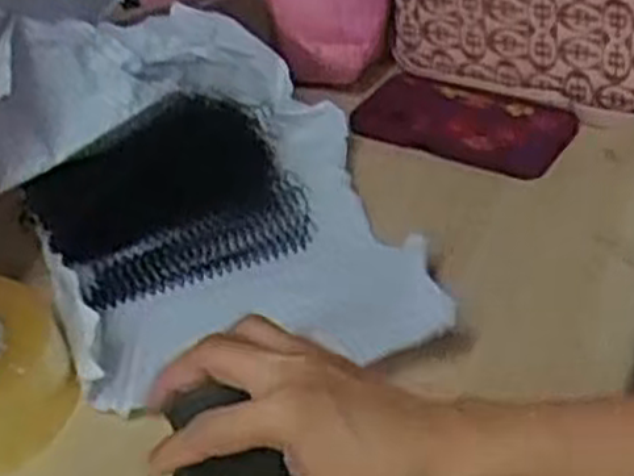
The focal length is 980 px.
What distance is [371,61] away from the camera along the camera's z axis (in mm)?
830

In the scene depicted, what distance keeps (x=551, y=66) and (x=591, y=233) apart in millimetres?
182

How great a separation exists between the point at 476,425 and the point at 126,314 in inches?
12.06

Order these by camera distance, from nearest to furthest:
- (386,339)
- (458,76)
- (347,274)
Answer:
(386,339), (347,274), (458,76)

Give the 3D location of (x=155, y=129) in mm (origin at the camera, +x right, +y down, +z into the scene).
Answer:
(-110, -75, 698)

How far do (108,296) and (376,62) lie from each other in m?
0.310

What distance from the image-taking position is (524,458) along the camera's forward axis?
423 mm

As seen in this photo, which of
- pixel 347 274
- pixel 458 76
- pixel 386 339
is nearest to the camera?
pixel 386 339

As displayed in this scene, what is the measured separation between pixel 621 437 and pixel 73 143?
42.3 centimetres

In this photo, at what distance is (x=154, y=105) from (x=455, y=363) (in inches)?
11.00

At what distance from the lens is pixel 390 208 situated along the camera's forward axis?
678 millimetres

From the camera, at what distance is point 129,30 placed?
2.346 ft

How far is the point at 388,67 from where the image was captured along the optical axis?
0.839m

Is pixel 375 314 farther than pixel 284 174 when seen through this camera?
No

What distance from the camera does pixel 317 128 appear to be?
754mm

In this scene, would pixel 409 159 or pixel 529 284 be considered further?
pixel 409 159

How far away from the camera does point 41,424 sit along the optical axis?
0.585 m

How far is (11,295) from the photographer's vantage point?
0.627 metres

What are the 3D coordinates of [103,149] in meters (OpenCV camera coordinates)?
(-0.143, -0.060, 0.690)

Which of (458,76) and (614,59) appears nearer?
(614,59)

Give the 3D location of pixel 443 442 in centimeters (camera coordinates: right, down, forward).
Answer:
(5.5, 8.9, 41.9)

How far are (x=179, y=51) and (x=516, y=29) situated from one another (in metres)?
0.261

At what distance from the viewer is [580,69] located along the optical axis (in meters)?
0.751
